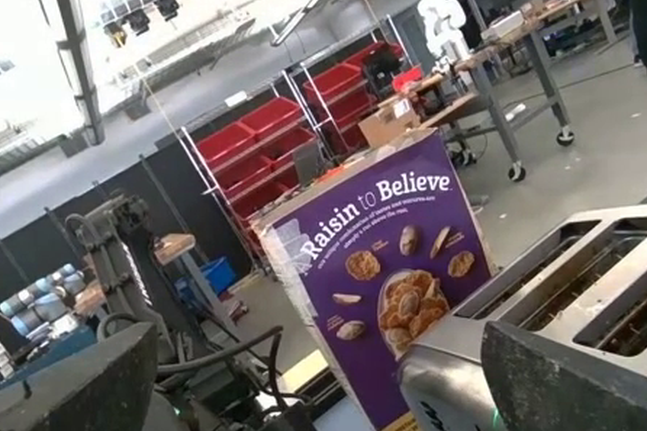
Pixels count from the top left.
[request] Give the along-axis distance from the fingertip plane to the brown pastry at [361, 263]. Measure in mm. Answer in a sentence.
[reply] Along the tool axis, the brown pastry at [361, 263] sits beyond the tool tip by 334 millimeters.
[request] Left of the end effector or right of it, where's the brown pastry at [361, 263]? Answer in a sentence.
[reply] Aligning the TCP with the brown pastry at [361, 263] requires a shift to the right.
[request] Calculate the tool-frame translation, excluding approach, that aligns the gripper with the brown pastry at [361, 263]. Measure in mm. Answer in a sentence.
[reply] The alignment correction needed for the brown pastry at [361, 263] in the tool frame is 77 millimeters to the right and 109 millimeters down.
